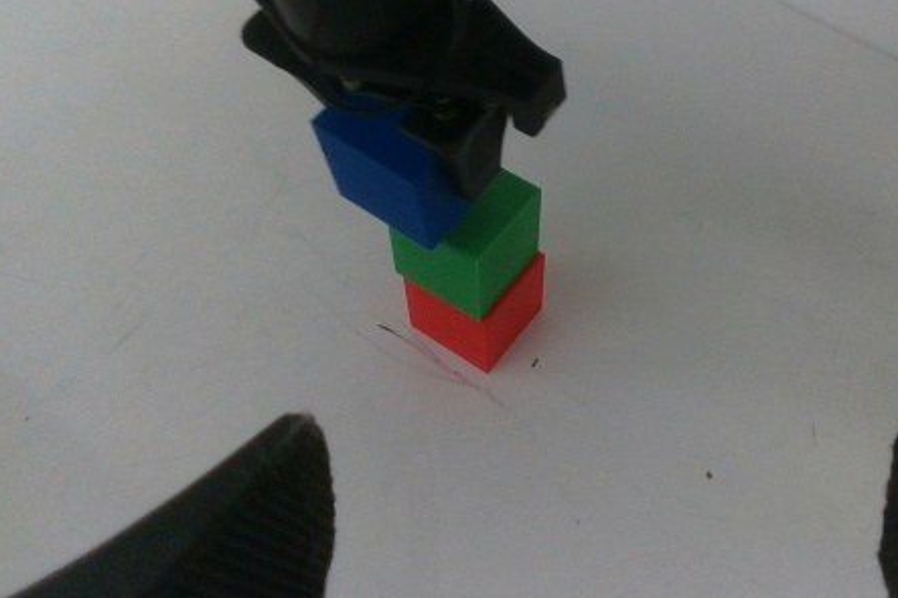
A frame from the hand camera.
Measured against the claw, the small matte blue cube at (390,179) lies left.
The axial distance from the jaws to the small matte blue cube at (390,179) is 0.24m.
The gripper's remaining advance to be level with the green cube at (479,256) is 0.27m.
The left-right offset of the green cube at (479,256) with respect to the end effector is 0.04m left.
